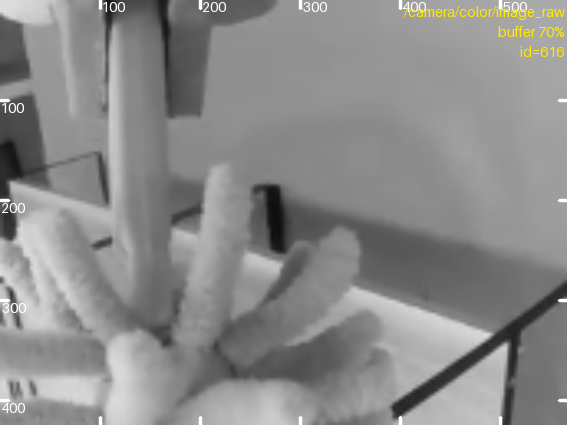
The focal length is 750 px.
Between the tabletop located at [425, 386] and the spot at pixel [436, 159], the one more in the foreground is the tabletop located at [425, 386].
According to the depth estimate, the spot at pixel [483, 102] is 643 mm from the camera.
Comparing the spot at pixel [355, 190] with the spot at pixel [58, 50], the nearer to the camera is the spot at pixel [355, 190].
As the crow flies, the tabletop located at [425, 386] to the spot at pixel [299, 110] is 438 mm.
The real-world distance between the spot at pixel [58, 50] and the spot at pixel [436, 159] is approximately 732 mm.
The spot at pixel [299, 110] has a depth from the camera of 814 mm.
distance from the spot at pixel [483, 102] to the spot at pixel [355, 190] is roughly 189 mm
